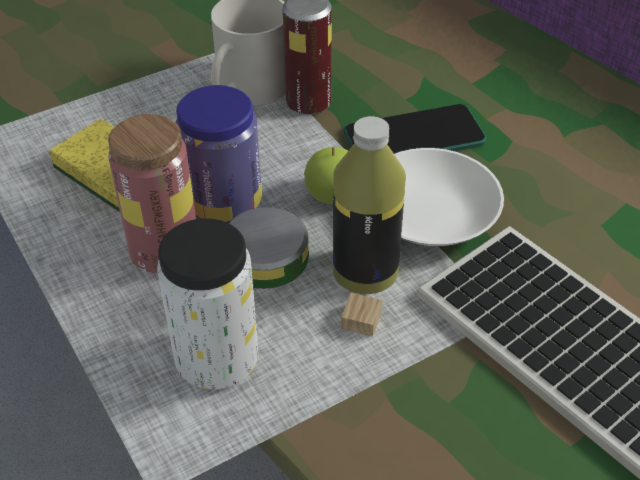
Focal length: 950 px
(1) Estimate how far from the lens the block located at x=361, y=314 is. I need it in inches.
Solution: The photo places the block located at x=361, y=314 at a depth of 34.5 inches.
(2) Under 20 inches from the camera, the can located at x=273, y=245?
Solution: no
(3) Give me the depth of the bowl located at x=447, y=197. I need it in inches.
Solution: The bowl located at x=447, y=197 has a depth from the camera of 39.5 inches.
